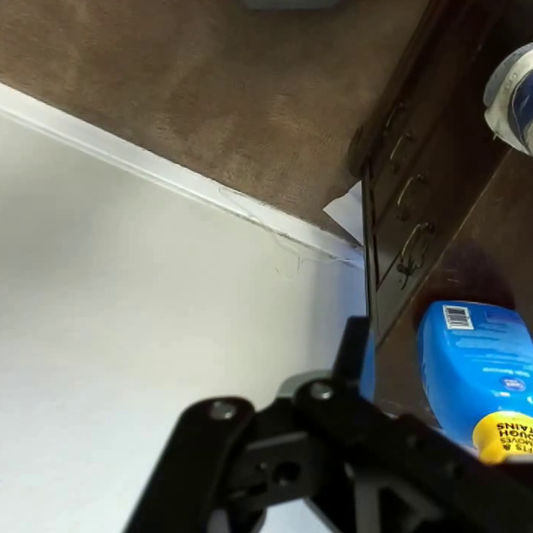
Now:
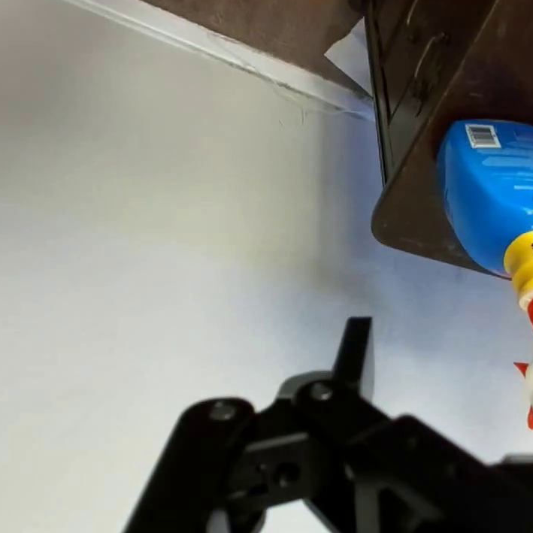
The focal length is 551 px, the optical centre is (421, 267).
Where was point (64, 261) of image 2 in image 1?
[54, 404]
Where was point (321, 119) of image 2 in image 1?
[315, 267]
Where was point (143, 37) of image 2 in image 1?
[159, 189]
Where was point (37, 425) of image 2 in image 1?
out of view
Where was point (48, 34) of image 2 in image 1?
[74, 186]
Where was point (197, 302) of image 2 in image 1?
hidden
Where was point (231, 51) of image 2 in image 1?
[238, 203]
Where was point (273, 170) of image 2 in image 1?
[265, 315]
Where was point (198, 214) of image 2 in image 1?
[190, 359]
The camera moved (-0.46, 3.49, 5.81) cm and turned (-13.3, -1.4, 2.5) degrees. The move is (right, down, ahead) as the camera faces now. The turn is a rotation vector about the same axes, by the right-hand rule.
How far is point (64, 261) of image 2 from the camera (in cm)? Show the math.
Match in image 1: (54, 404)
Lens distortion: small
Corrected for the turn = (54, 404) rotated by (13.3, 1.4, -2.5) degrees = (88, 287)
Shift in y = 287 - 261 = 26 px
Pixels from centre = 287 - 267 = 20 px
Depth = (focal length · move down - pixels from centre · move ahead) / shift = (551 · 3.49 - 20 · 5.81) / 26 = (1922.99 - 116.2) / 26 = 1806.79 / 26 = 69.5 cm
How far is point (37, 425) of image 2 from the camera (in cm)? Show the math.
Match in image 1: out of view, so can't triangulate
Depth ≈ 56.8 cm
